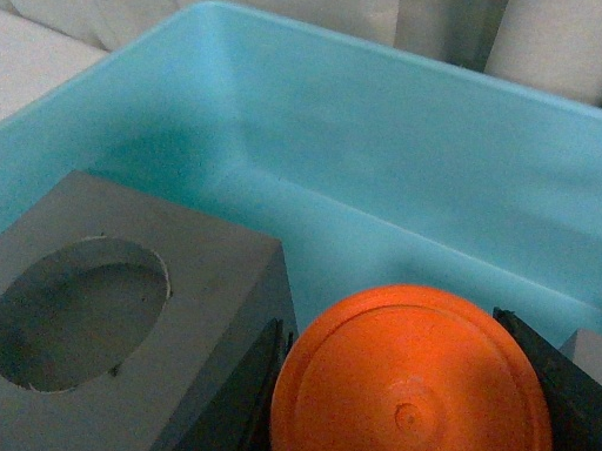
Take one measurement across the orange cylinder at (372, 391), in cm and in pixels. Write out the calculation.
Real size ≈ 4.4 cm
Edges: (274, 391), (541, 391)
Size in the image = 541 − 274 = 267 px
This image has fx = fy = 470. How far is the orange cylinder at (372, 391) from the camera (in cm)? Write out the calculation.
Distance from the camera = focal length × real size ÷ size in the image = 470 × 4.4 ÷ 267 = 7.7 cm
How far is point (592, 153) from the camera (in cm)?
18.4
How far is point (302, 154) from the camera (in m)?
0.274
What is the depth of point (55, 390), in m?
0.127
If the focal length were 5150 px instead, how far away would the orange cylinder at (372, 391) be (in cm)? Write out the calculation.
Distance from the camera = focal length × real size ÷ size in the image = 5150 × 4.4 ÷ 267 = 84.9 cm
